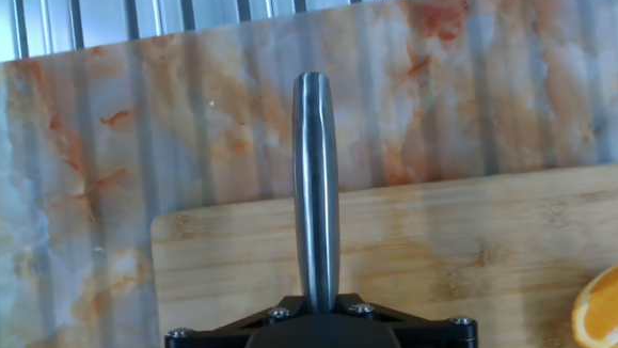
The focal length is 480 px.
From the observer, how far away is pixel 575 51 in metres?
0.335

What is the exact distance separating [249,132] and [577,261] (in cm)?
23.9

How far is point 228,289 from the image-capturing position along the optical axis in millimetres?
325

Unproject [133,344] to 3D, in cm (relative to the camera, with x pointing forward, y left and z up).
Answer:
(34.2, 12.2, -11.9)

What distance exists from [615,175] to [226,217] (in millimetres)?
262

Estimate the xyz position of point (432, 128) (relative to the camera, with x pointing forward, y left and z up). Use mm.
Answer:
(338, -87, 32)

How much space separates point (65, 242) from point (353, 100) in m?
0.226

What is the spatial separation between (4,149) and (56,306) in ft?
0.382

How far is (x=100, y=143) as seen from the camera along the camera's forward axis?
347 mm

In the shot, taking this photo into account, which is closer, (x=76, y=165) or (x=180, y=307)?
(x=180, y=307)

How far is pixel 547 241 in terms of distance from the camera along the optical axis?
31.7 centimetres

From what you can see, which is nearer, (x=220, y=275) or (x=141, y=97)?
(x=220, y=275)

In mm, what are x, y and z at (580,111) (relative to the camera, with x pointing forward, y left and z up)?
(334, -190, 44)

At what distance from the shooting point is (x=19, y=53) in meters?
0.354

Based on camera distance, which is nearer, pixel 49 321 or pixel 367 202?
pixel 367 202

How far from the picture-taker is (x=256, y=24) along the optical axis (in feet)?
1.133

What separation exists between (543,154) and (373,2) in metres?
0.161

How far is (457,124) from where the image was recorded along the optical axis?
0.337 meters

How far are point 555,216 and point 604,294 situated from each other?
2.23 inches

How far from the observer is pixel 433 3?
34.1cm

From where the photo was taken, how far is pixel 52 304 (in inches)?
13.59
